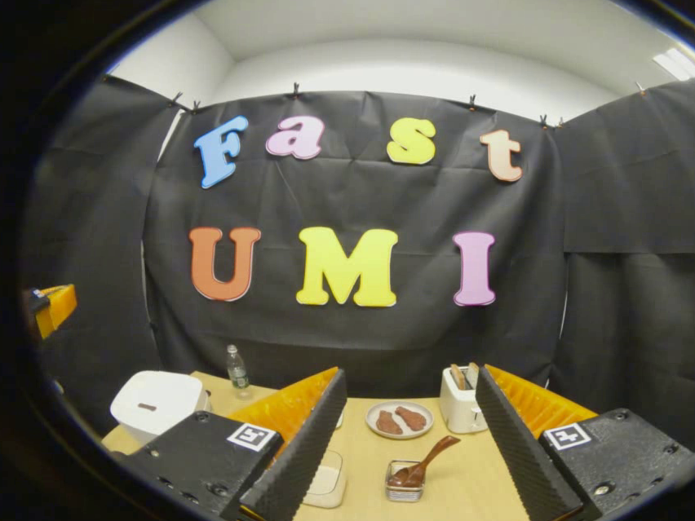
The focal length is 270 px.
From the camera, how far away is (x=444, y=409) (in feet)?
2.040

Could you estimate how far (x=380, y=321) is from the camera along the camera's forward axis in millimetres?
928

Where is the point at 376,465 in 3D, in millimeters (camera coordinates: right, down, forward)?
(27, 548, 442)

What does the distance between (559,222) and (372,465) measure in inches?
51.36

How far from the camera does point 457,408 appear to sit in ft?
1.739

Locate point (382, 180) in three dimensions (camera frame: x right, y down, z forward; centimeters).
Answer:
(12.7, -35.4, 98.0)

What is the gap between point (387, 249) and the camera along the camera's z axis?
0.967 m

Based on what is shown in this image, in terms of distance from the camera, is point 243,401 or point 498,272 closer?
point 243,401

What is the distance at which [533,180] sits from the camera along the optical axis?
943 millimetres

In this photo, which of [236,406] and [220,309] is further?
[220,309]

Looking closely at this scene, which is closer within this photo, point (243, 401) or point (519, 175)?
point (243, 401)

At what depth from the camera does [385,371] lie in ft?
2.967

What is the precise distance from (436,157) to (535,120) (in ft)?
2.523

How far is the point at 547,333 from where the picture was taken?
0.852m

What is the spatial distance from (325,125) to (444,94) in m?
0.664

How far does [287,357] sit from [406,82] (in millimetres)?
1540

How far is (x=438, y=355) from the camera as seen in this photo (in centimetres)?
91.1
